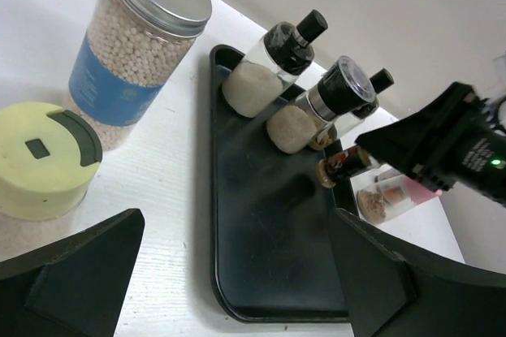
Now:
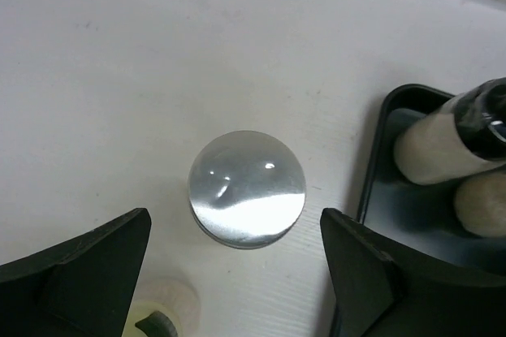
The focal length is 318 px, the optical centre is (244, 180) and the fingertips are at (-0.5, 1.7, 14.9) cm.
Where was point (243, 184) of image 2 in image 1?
out of view
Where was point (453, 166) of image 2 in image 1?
[268, 85]
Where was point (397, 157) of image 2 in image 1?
[226, 93]
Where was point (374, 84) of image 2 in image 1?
[197, 44]
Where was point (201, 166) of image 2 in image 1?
out of view
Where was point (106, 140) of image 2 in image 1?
out of view
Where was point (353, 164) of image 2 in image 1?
[196, 97]
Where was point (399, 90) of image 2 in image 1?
[217, 48]
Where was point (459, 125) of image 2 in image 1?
[269, 47]
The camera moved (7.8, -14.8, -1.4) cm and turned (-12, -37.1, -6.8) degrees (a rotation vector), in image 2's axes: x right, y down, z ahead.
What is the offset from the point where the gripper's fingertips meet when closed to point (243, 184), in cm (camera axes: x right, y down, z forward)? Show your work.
Same point in image 1: out of view, so can't triangulate
Depth ≈ 15.3 cm
Right of the camera = (x − centre x) × depth / focal length = (243 − 244) × 15.3 / 318 = 0.0 cm
Down from the camera = (y − centre y) × depth / focal length = (184 − 180) × 15.3 / 318 = 0.2 cm
Offset = (right, down, depth) − fingertips = (0.0, 0.2, 15.3) − (-0.5, 1.7, 14.9) = (0.5, -1.5, 0.4) cm
Between the fingers? maybe
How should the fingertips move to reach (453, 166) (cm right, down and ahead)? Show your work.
Same point in image 1: (268, 85)
Lens distortion: small
With the camera's turn undone = (268, 85) rotated by (12, 37.1, 6.8) degrees = (570, -27)
Parallax in y = -27 − 166 = -193 px
Pixels from centre = -27 − 180 = -207 px
Depth = (focal length × move down − pixels from centre × move ahead) / parallax = (318 × (-14.8) − (-207) × (-1.4)) / (-193) = (-4706.4 − 289.8) / (-193) = -4996.2 / (-193) = 25.9 cm
Right of the camera ≈ 17.3 cm
Down from the camera ≈ -1.2 cm
Offset = (right, down, depth) − fingertips = (17.3, -1.2, 25.9) − (-0.5, 1.7, 14.9) = (17.8, -2.9, 11.0) cm
Between the fingers? no
